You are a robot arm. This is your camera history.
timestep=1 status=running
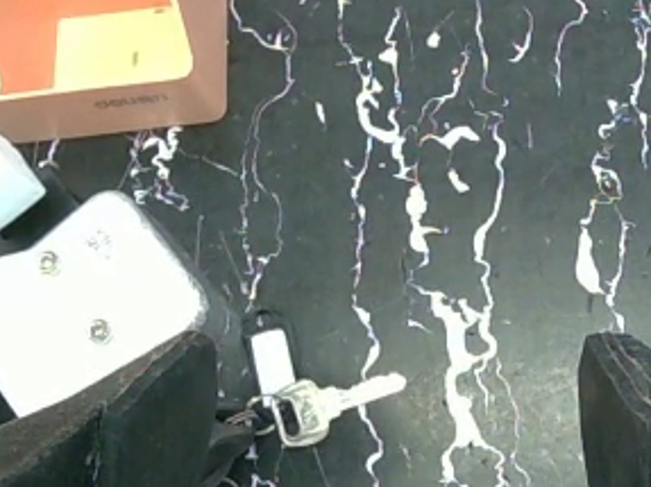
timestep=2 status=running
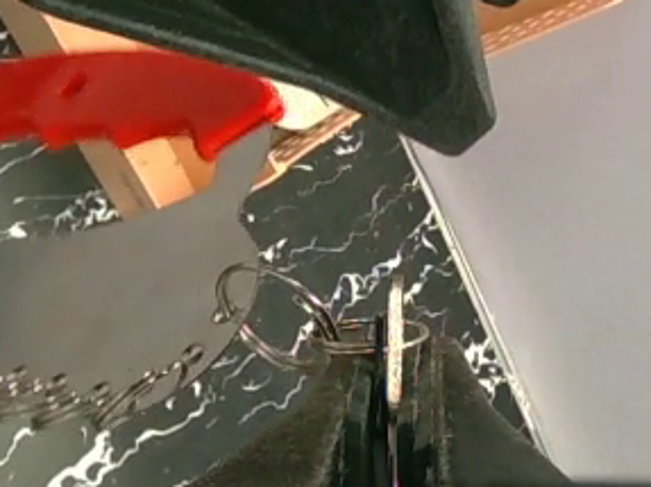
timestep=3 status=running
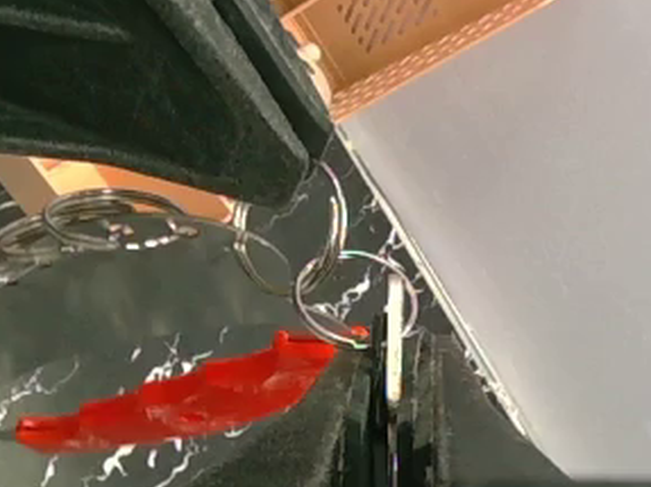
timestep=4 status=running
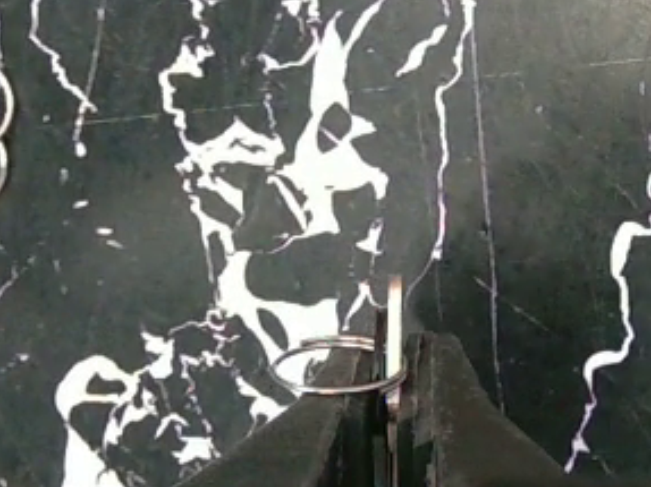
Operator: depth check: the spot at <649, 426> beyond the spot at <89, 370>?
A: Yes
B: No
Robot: B
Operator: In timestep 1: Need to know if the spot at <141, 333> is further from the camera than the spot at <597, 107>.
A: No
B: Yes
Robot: A
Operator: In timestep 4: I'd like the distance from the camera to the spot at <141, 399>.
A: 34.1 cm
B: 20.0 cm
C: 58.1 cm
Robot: B
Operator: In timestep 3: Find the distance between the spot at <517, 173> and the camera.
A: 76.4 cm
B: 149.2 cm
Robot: A
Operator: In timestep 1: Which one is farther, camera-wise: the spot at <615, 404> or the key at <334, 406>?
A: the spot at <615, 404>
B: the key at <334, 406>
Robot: B
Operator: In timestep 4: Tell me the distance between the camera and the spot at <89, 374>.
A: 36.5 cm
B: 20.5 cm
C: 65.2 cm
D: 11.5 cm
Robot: B
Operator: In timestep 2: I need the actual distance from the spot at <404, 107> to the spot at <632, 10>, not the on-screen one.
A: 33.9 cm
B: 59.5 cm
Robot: B
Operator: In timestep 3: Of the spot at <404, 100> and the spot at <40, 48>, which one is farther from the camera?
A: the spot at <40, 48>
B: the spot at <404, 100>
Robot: B
